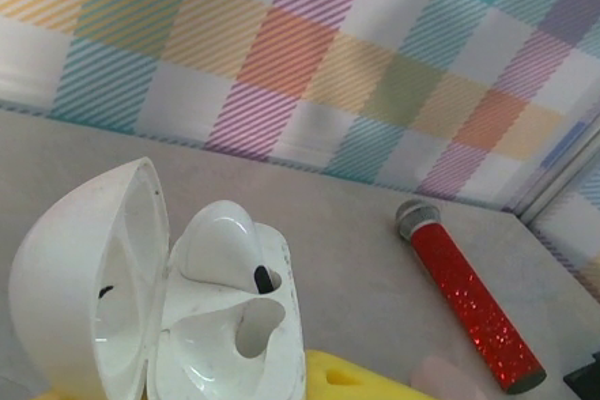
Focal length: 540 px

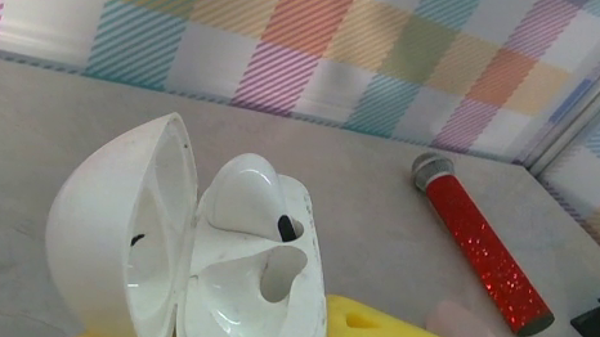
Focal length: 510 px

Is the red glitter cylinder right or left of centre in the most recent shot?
Right.
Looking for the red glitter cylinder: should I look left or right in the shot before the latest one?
Right.
